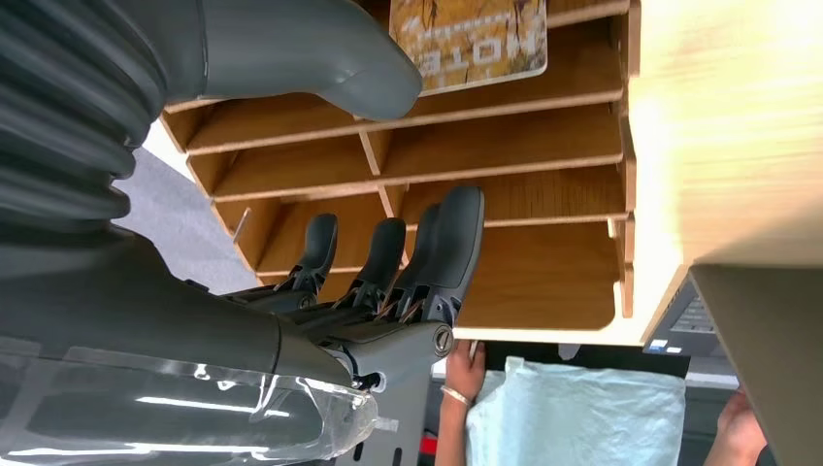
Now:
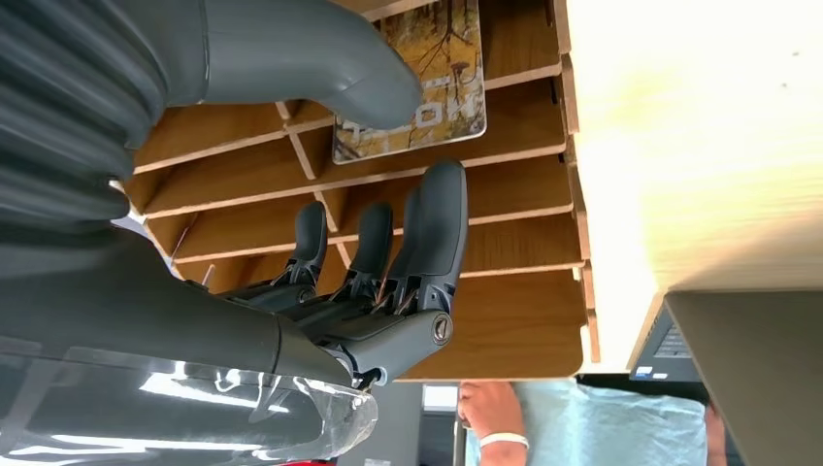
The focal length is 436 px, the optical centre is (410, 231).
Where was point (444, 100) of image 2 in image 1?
[503, 36]
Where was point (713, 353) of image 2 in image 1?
[737, 325]
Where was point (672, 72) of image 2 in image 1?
[730, 26]
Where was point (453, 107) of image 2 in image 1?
[513, 43]
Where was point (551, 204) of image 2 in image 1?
[600, 153]
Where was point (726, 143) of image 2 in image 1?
[778, 107]
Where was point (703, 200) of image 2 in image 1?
[743, 168]
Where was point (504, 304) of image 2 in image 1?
[536, 257]
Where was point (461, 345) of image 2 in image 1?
[492, 294]
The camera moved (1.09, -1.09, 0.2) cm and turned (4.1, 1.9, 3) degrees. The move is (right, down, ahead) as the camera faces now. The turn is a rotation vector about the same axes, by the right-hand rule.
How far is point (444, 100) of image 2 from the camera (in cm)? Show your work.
Same point in image 1: (503, 36)
Lens distortion: small
Without the rotation = (503, 36) rotated by (-4.1, -1.9, -3) degrees = (476, 69)
Disparity in x = 476 - 444 = 32 px
Pixels from centre = 476 - 410 = 66 px
Depth = (focal length * move right - pixels from centre * move ahead) / disparity = (436 * 1.09 - 66 * 0.2) / 32 = (475.24 - 13.2) / 32 = 462.04 / 32 = 14.4 cm
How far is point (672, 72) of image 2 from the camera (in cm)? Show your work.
Same point in image 1: (730, 26)
Lens distortion: small
Without the rotation = (730, 26) rotated by (-4.1, -1.9, -3) degrees = (689, 52)
Disparity in y = 52 - 72 = -20 px
Pixels from centre = 52 - 231 = -179 px
Depth = (focal length * move down - pixels from centre * move ahead) / disparity = (436 * (-1.09) - (-179) * 0.2) / (-20) = (-475.24 - (-35.8)) / (-20) = -439.44 / (-20) = 22.0 cm
